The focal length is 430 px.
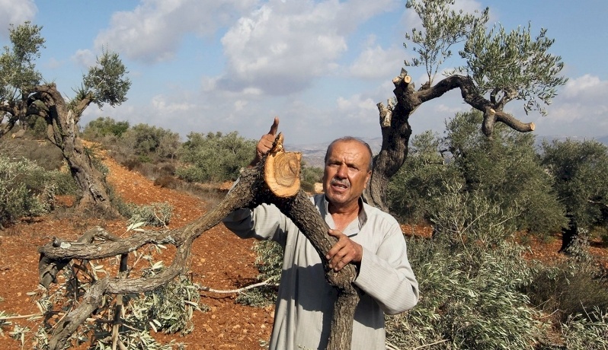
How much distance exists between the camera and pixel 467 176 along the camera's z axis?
35.4 ft

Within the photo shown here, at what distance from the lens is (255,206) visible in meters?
2.25

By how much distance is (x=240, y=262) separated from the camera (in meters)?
9.52

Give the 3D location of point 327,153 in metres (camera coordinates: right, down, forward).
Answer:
(0.14, -0.13, 2.52)

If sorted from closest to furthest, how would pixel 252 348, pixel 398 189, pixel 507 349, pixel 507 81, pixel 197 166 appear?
pixel 507 349 < pixel 252 348 < pixel 507 81 < pixel 398 189 < pixel 197 166

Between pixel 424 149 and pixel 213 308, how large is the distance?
8.15 meters

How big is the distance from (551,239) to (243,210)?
14258mm

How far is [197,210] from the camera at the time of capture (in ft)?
48.7

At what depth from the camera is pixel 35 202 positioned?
11680 millimetres

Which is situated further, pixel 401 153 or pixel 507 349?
pixel 401 153

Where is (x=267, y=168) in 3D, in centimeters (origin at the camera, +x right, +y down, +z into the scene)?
(-17, -3, 206)

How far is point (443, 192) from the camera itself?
10438mm

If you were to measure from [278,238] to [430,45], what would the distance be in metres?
7.09

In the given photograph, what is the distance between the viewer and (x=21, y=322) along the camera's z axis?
5.27 m

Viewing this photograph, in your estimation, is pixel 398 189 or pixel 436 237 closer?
pixel 436 237

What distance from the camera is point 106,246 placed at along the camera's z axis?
206cm

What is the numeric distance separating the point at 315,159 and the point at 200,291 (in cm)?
4142

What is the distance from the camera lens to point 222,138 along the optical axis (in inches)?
993

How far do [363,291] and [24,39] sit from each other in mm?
13805

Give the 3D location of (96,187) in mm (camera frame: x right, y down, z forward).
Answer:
(-5880, 356, 12258)

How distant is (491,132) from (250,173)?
5.93 meters

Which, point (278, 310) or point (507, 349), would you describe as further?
point (507, 349)

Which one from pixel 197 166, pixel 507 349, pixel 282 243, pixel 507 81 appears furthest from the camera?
pixel 197 166
